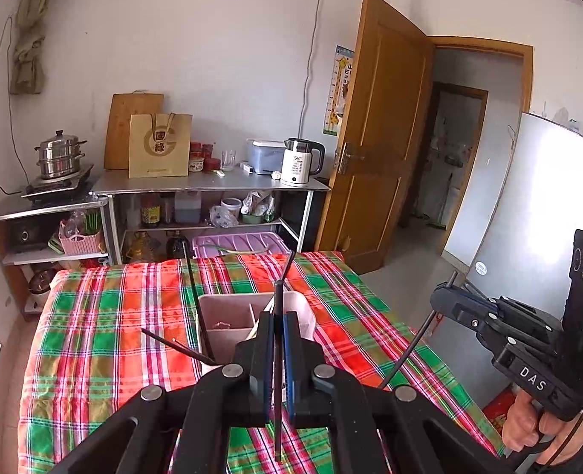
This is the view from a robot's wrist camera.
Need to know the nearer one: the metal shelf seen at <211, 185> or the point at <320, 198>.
the metal shelf seen at <211, 185>

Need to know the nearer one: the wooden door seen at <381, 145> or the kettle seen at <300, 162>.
the kettle

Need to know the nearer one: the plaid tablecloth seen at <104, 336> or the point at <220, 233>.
the plaid tablecloth seen at <104, 336>

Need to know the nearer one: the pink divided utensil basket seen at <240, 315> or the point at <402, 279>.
the pink divided utensil basket seen at <240, 315>

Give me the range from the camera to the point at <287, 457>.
25.4 centimetres

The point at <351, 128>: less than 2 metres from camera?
yep

